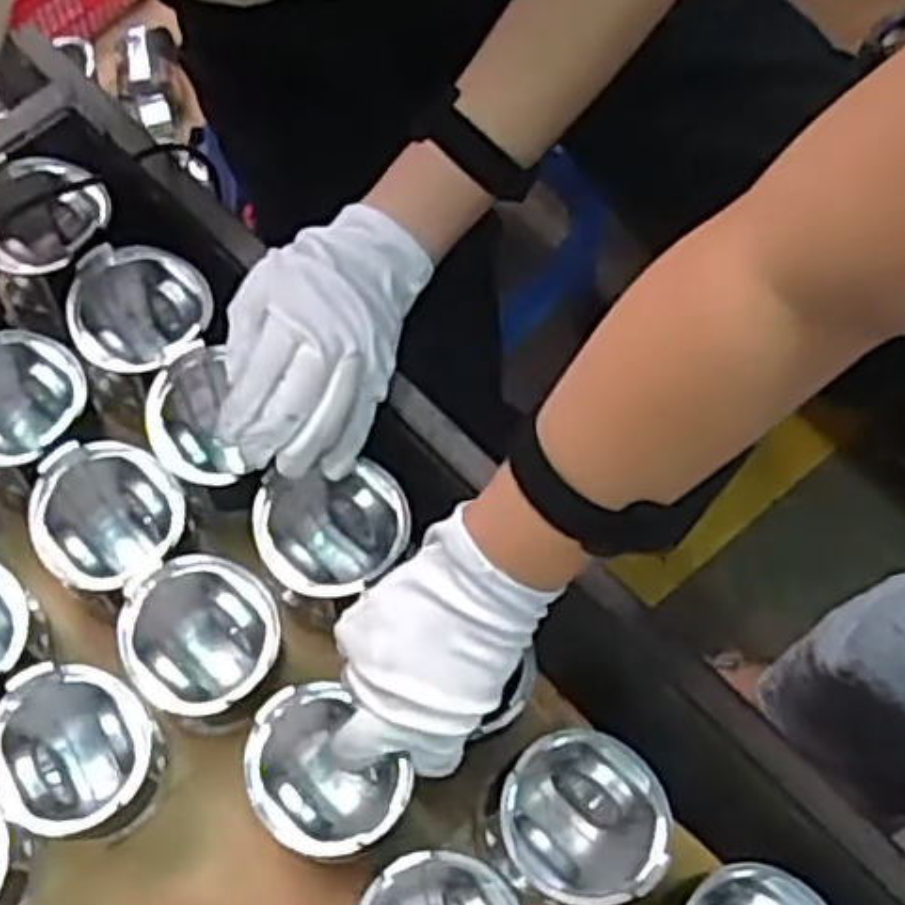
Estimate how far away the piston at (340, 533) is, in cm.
61.1
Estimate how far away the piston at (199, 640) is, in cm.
59.2
